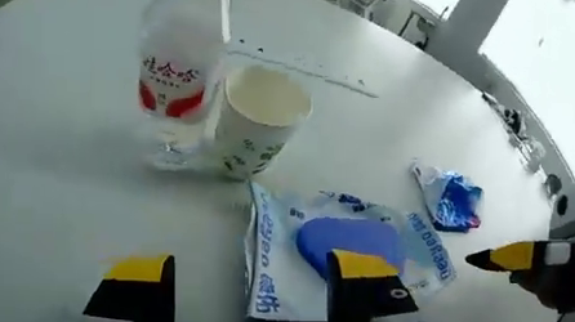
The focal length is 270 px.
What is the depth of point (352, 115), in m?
0.379
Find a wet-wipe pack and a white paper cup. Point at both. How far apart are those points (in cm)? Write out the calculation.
Wet-wipe pack: at (292, 232), depth ≈ 19.7 cm
White paper cup: at (266, 106), depth ≈ 20.8 cm
Offset across the image ≈ 9.8 cm
Depth offset = 20.8 - 19.7 = 1.1 cm
Straight-line distance = sqrt(offset across the image^2 + depth offset^2) = sqrt(9.8^2 + 1.1^2) = 9.9 cm
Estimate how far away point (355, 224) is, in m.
0.220
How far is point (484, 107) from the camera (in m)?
0.876
